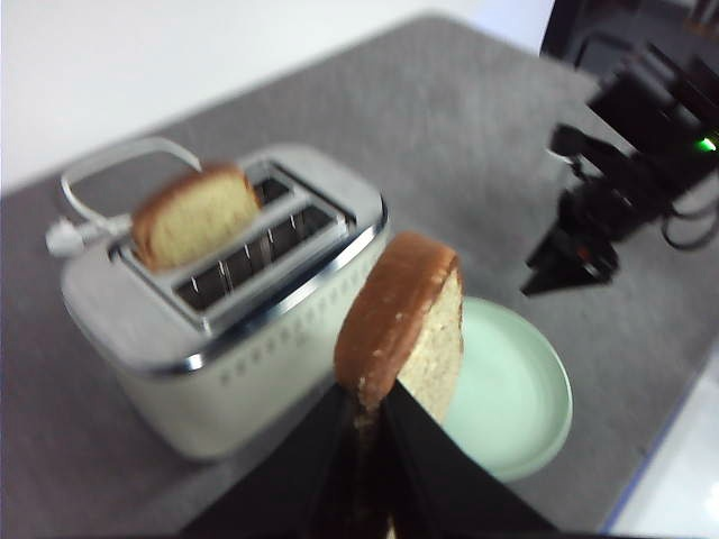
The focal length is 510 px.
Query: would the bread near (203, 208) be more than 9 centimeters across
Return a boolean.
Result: False
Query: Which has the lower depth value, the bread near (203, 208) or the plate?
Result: The bread.
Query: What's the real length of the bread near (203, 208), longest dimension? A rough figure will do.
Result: 10 centimeters.
